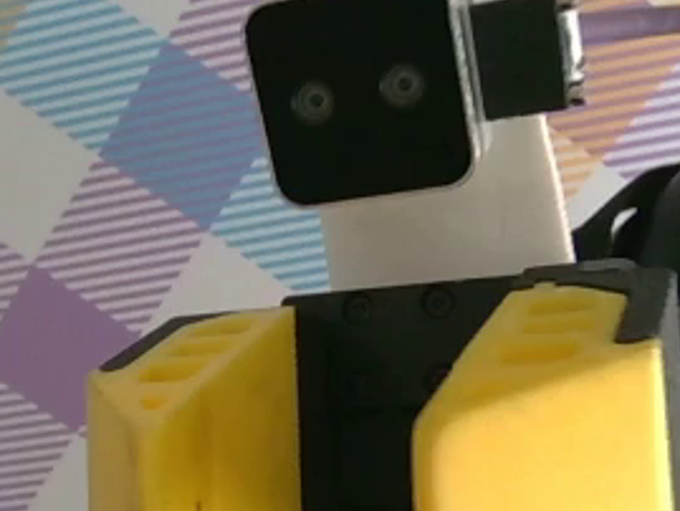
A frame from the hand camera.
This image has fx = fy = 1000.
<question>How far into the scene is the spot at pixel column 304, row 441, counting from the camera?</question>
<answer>18.0 cm</answer>
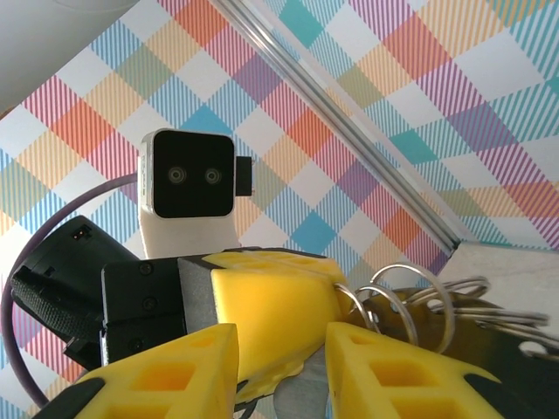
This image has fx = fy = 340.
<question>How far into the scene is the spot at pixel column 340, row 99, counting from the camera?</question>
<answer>78.6 cm</answer>
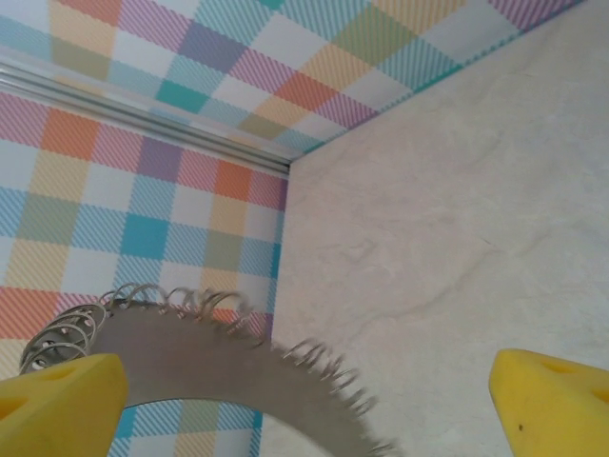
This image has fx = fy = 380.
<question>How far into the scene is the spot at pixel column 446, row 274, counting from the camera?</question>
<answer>48.4 cm</answer>
